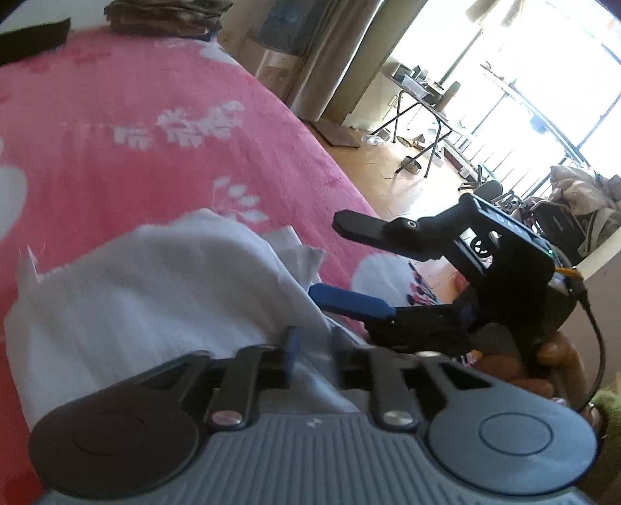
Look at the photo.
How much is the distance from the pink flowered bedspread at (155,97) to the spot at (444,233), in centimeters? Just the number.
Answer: 34.6
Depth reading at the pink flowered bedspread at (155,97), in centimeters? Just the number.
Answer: 27.2
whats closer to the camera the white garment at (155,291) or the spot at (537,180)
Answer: white garment at (155,291)
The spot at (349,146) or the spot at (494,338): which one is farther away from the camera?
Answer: spot at (349,146)
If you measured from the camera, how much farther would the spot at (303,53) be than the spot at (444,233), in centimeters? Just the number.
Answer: 116.2
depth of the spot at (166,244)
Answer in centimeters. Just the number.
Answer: 13.4
